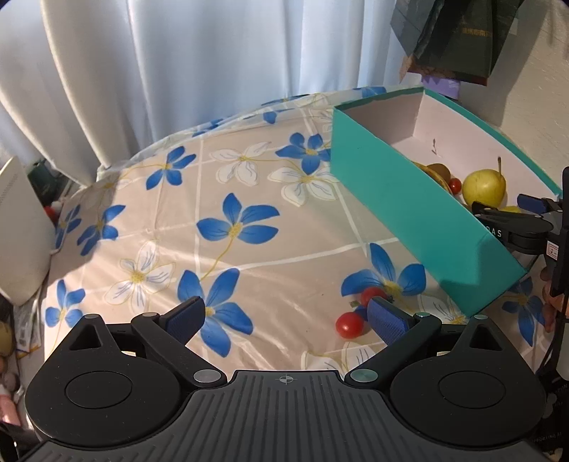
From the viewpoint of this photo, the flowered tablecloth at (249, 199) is 37.0 centimeters away.
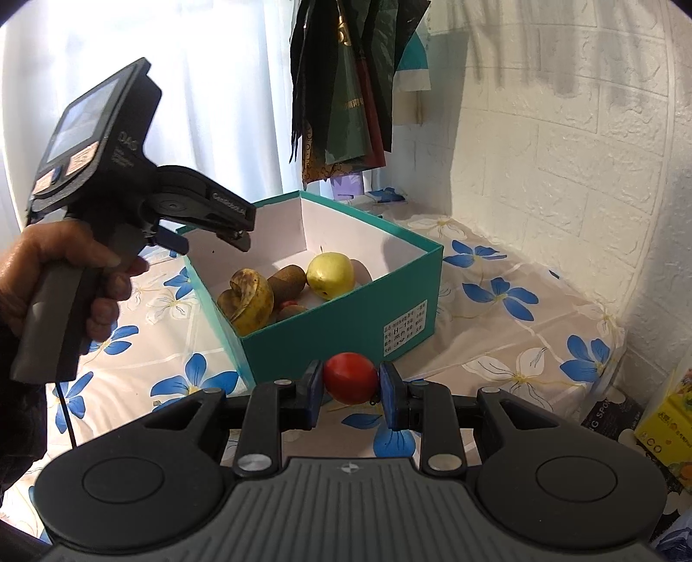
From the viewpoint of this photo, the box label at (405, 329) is 31.0 centimeters away.
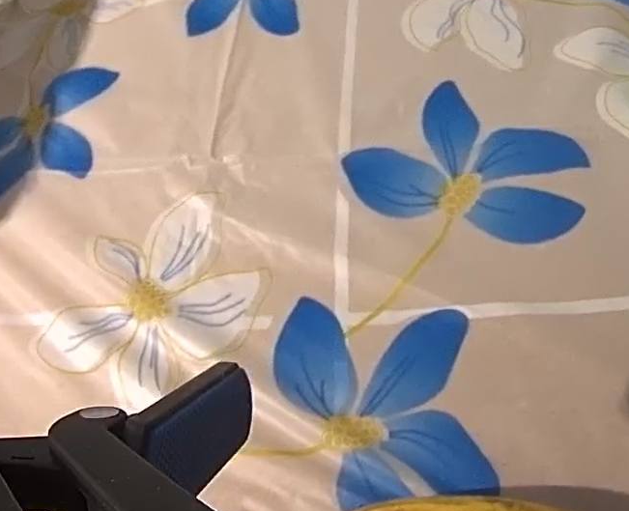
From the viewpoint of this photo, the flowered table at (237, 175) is 34.4 centimeters away.
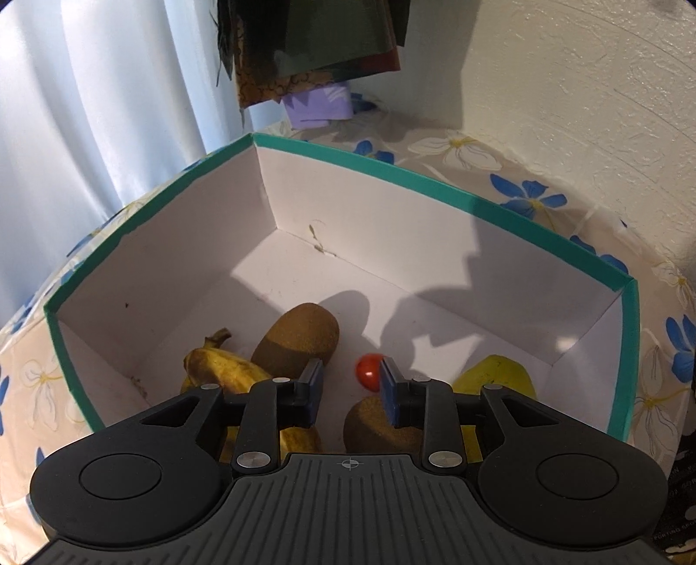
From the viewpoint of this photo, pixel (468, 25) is 28.5 centimeters away.
